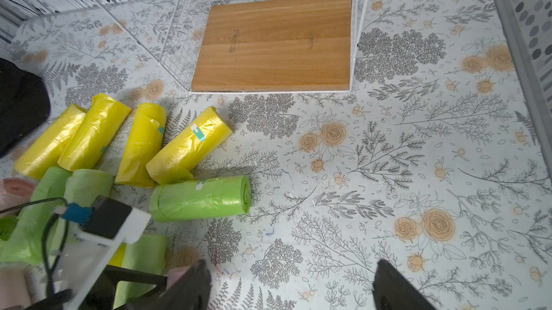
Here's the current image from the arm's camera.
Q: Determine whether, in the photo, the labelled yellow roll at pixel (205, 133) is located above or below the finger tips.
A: Above
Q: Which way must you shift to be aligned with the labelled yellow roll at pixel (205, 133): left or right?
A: Left
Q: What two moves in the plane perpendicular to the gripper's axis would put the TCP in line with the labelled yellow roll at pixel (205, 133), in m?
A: 0.134 metres left; 0.028 metres down
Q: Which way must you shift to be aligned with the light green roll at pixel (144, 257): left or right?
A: Left
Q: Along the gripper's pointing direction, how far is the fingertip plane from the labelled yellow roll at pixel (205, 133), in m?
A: About 0.232 metres
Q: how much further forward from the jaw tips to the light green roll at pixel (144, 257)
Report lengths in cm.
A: About 13.1 centimetres
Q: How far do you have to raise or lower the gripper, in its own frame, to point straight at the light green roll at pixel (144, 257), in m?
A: 0.160 metres down
